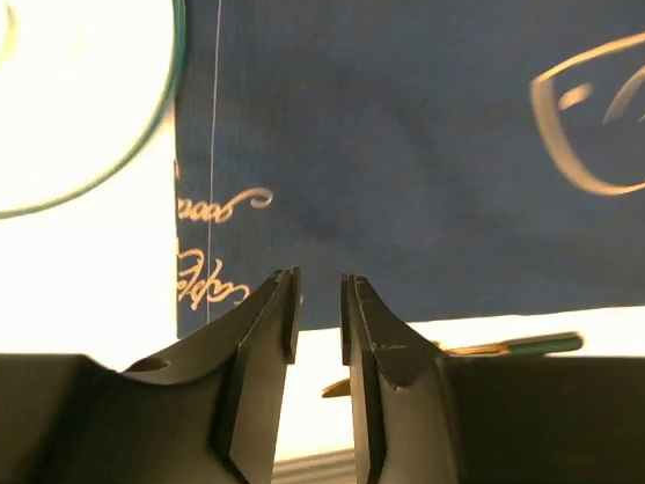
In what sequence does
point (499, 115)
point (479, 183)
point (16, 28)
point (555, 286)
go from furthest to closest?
point (555, 286), point (479, 183), point (499, 115), point (16, 28)

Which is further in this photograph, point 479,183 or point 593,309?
point 593,309

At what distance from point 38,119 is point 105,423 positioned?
20.0cm

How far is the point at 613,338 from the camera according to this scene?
15.93 inches

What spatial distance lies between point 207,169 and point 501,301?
23.5cm

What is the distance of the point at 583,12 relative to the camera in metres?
0.237

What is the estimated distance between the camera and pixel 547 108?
262mm

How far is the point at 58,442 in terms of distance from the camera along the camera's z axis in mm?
36

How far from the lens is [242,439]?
8.4cm

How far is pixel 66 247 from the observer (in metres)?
0.232

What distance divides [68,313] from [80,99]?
0.389 ft

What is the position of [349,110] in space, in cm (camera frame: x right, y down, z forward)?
(1.4, -6.8, 23.2)

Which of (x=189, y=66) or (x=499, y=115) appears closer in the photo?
(x=189, y=66)

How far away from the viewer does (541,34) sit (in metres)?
0.238

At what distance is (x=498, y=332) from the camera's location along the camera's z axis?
14.03 inches

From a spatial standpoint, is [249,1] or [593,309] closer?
[249,1]

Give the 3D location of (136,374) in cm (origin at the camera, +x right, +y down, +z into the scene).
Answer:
(-2.8, 2.0, 6.8)

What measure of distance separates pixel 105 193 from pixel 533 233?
10.51 inches

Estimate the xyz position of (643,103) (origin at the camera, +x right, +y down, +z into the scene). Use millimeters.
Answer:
(204, -88, 278)

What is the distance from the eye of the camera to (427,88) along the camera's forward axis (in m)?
0.237

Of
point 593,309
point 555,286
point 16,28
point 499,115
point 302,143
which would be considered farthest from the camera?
point 593,309

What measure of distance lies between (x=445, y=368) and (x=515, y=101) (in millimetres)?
258

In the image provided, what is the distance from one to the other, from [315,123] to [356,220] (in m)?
0.064
